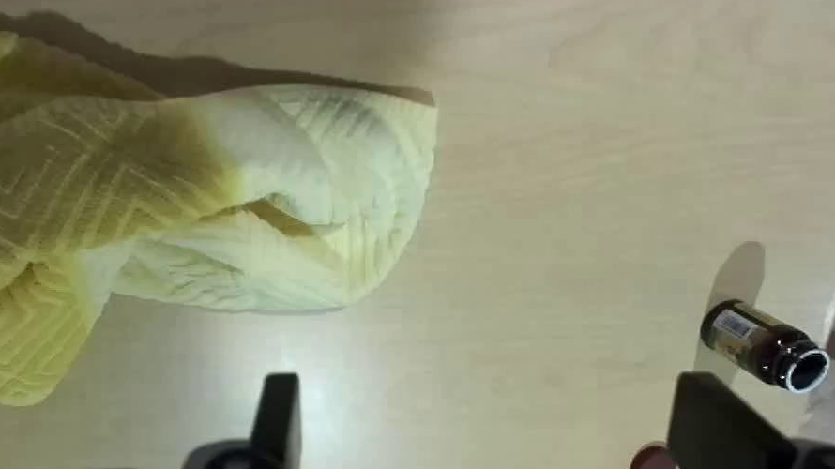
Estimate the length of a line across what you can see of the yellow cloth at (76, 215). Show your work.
Real size ≈ 20.7 cm
Opposite edges: (39, 401), (112, 43)
Apparent size = √((112 − 39)² + (401 − 43)²) = 365 px
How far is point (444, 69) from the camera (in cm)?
43.0
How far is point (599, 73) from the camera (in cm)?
45.8
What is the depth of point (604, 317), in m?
0.541
